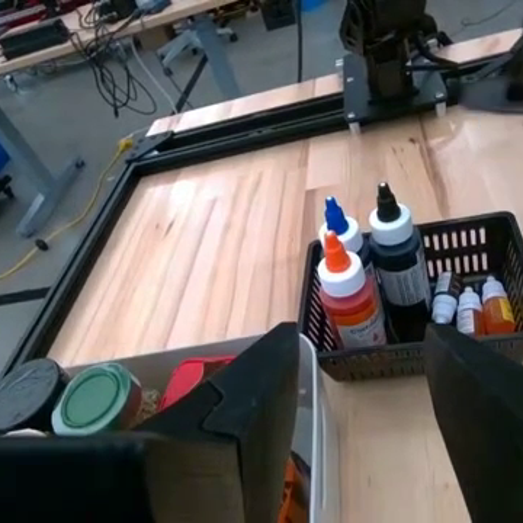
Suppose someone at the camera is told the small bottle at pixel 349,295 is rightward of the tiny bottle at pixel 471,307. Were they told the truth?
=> no
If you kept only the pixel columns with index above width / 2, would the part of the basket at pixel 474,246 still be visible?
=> yes
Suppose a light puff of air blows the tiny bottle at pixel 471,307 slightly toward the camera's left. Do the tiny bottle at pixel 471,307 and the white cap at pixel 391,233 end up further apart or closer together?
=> closer together
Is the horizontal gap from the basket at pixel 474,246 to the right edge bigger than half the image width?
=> no
